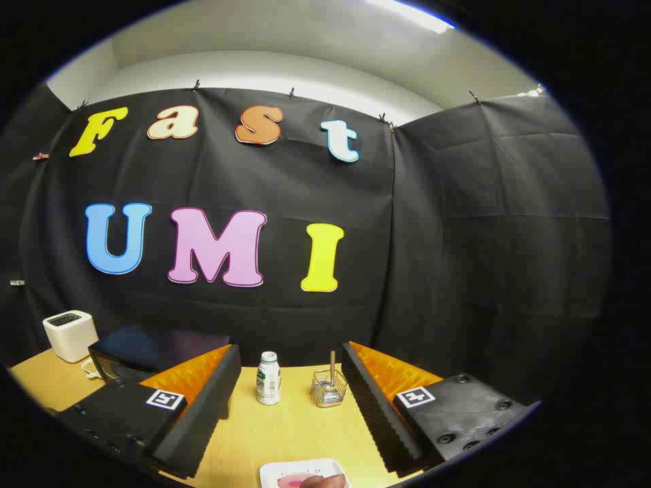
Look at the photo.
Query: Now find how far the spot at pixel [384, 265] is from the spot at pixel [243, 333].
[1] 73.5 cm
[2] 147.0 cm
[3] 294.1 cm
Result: 1
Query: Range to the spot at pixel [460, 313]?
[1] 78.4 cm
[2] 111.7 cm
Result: 1
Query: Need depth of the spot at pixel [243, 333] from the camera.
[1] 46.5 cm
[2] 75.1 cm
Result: 2
